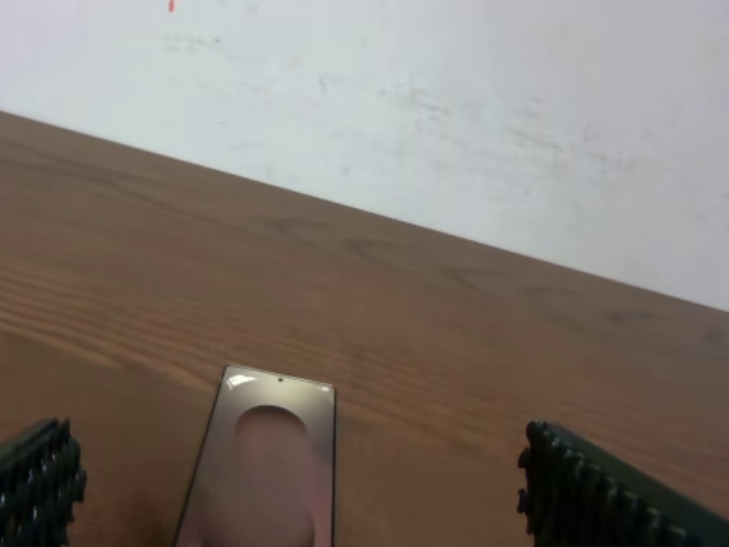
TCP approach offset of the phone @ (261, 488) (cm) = 11
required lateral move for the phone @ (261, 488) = left
